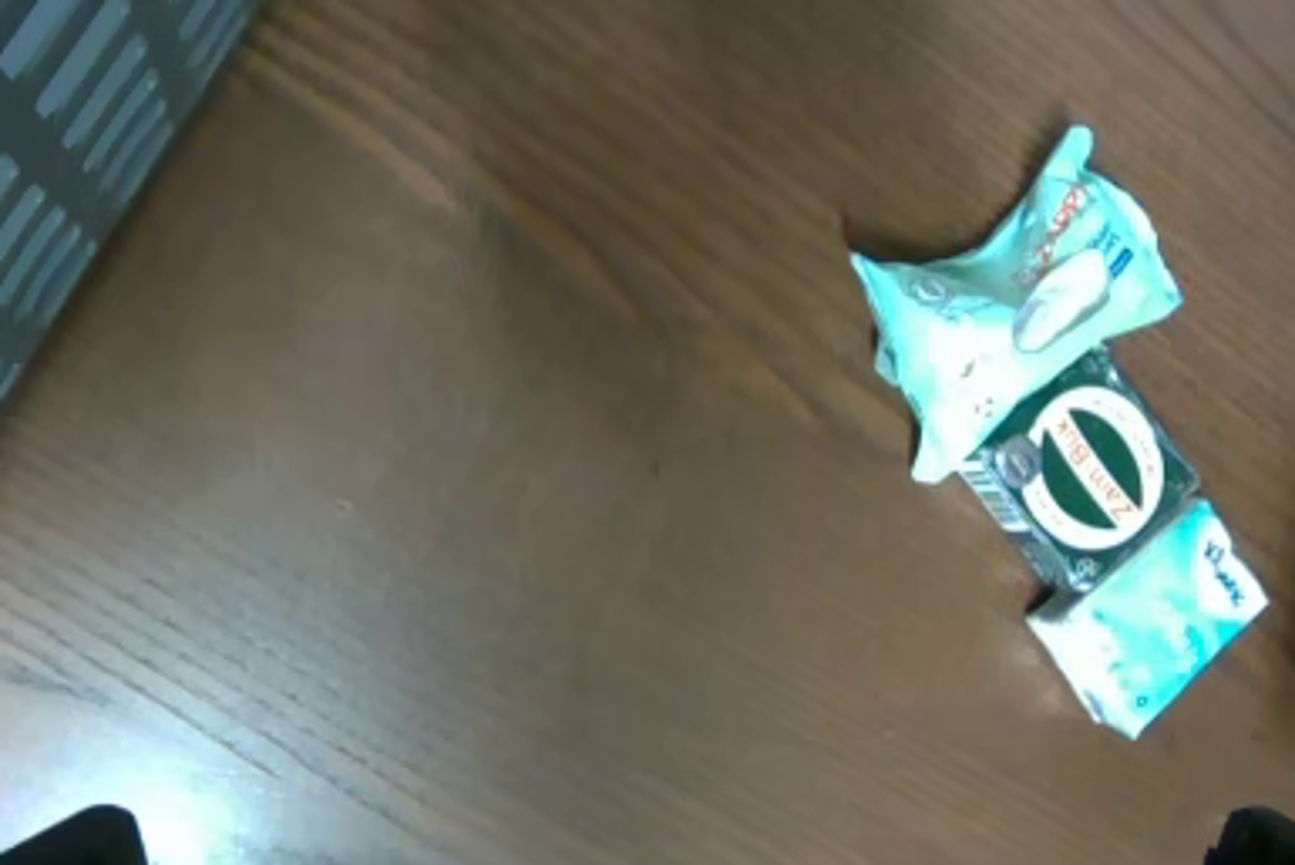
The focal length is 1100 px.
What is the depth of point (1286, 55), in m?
0.424
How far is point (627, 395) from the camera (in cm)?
36.1
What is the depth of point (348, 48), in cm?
34.0
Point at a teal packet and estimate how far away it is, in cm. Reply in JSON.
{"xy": [990, 314], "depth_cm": 35.1}
